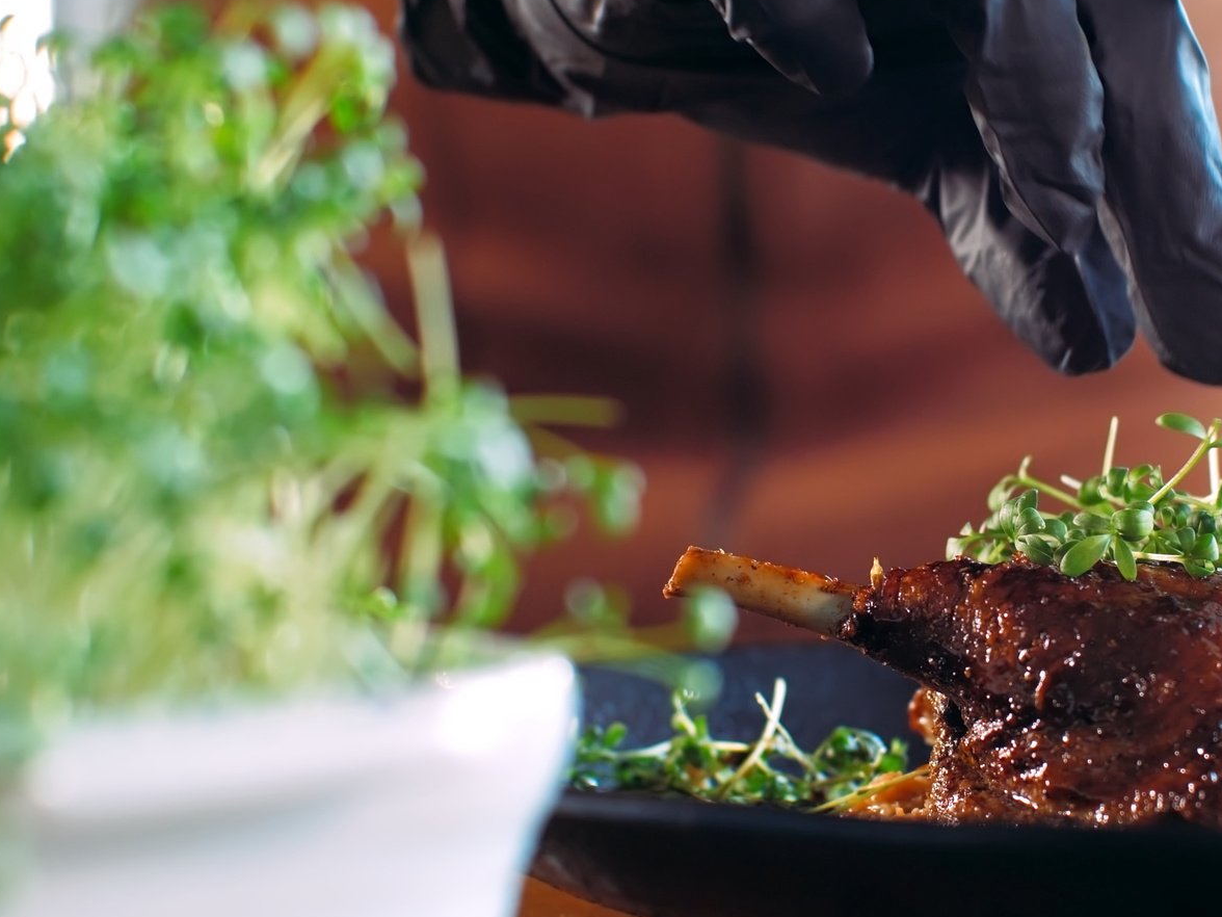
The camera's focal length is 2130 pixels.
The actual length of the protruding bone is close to thirty-two millimetres.
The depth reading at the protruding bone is three hundred ninety millimetres.
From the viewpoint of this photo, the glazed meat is three hundred fifty-two millimetres away.
